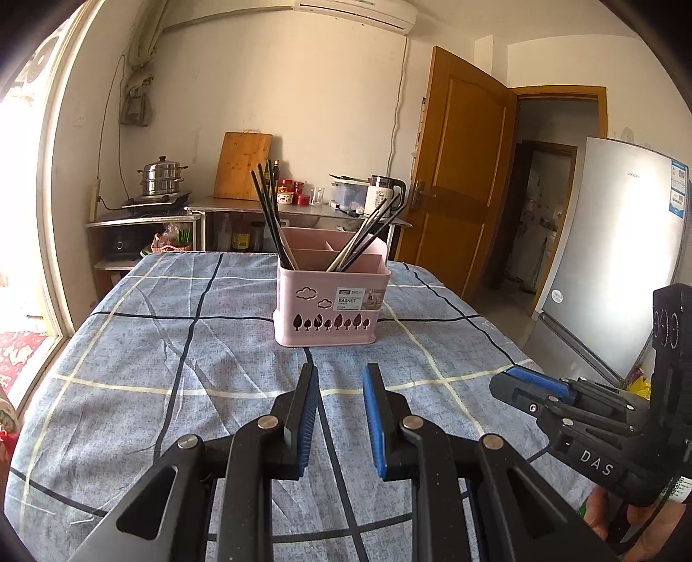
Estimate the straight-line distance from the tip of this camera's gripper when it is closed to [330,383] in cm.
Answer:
18.0

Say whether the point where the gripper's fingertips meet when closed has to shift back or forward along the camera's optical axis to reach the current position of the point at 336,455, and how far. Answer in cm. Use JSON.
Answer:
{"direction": "forward", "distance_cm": 8.6}

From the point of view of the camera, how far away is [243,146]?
1.348 metres

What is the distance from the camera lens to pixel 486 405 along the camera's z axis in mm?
292

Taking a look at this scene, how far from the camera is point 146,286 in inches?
16.38

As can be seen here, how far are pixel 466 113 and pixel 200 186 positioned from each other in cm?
176.7

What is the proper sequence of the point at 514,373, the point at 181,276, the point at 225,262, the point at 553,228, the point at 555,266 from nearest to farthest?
the point at 514,373 < the point at 181,276 < the point at 225,262 < the point at 555,266 < the point at 553,228

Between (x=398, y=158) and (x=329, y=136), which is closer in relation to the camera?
(x=329, y=136)

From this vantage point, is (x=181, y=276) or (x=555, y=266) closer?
(x=181, y=276)

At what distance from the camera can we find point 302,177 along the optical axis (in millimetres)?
1577

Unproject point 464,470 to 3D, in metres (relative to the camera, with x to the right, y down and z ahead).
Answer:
(0.036, 0.049, 0.061)

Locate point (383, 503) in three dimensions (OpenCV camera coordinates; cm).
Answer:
(3.4, 16.9, 17.5)

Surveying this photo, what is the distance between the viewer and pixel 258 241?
1585mm

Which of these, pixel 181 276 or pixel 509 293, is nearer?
pixel 181 276

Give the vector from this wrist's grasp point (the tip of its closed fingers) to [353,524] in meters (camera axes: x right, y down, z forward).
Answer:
(0.008, 0.140, 0.025)

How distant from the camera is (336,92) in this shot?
4.389 feet

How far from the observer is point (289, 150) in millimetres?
1474

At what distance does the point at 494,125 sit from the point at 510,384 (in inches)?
77.46

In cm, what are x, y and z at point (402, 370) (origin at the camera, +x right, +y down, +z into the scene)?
(8.0, 9.0, 33.9)

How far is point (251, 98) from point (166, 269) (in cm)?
143.4

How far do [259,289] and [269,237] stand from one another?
3.967 ft

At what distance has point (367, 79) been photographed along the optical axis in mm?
1320

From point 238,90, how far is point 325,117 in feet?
2.015

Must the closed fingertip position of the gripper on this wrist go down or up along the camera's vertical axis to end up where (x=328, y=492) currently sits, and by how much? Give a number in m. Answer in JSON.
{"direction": "down", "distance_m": 0.123}

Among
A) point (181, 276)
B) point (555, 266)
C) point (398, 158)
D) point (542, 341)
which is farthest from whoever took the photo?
point (555, 266)

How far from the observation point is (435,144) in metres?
1.317

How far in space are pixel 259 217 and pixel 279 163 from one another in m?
0.383
